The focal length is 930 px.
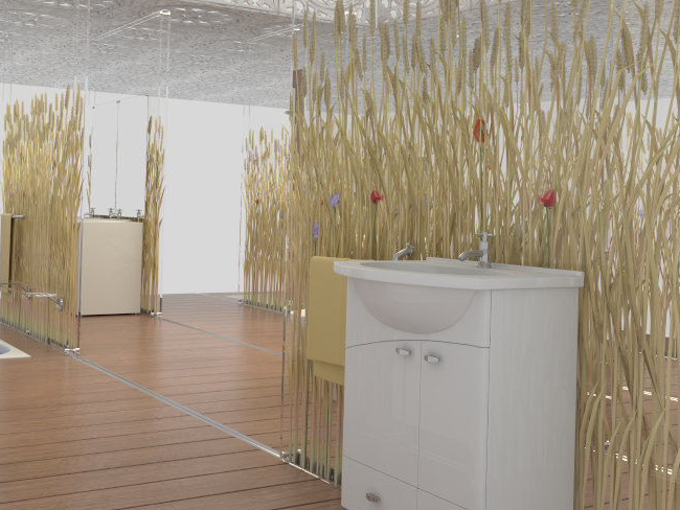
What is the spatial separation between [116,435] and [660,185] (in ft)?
8.40

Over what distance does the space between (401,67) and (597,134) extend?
0.84 m

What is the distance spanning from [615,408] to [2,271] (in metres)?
5.50

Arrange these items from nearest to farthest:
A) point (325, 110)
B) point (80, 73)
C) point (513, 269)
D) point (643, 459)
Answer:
point (643, 459) → point (513, 269) → point (325, 110) → point (80, 73)

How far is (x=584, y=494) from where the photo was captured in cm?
237

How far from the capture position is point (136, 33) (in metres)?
8.14

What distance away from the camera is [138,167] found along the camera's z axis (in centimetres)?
802

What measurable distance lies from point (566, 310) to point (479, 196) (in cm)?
46

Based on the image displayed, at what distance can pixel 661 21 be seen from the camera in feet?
7.06

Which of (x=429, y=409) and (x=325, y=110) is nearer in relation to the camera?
(x=429, y=409)

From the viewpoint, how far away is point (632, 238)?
2234 millimetres

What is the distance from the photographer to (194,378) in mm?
5180

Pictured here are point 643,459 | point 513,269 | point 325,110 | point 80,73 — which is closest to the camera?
point 643,459

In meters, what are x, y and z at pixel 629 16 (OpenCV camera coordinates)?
(0.69, -0.57, 2.23)

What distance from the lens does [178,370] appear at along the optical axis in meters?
5.42

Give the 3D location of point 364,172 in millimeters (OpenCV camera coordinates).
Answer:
(82, -277, 3124)

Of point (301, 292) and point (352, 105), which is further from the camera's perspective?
point (301, 292)

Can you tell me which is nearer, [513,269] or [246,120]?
[513,269]

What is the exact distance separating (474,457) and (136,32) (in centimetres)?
674

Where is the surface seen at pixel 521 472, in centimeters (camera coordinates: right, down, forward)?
(43, 52, 229)

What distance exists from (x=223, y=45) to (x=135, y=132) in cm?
272

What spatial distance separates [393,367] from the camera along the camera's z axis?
2.49 metres

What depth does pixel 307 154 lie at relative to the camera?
135 inches
